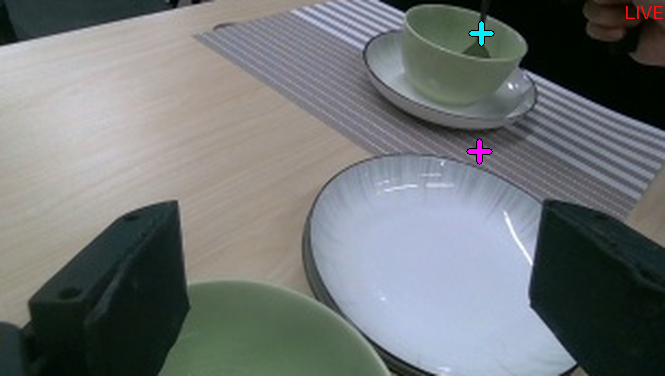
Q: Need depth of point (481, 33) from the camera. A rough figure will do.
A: 49 cm
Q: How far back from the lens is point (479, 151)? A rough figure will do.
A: 44 cm
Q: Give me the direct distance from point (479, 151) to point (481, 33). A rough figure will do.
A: 14 cm
